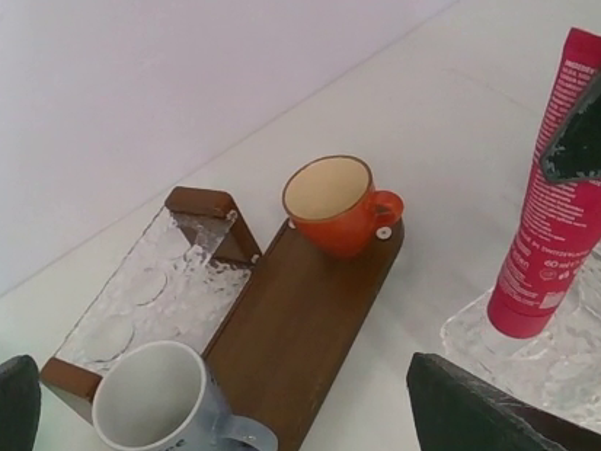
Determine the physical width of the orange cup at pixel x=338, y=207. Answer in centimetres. 7
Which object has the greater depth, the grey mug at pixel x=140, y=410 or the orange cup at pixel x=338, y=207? orange cup
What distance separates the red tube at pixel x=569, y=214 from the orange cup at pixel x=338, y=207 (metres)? 0.21
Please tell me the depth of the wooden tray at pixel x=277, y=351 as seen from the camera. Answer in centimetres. 44
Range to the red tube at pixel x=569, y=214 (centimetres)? 24
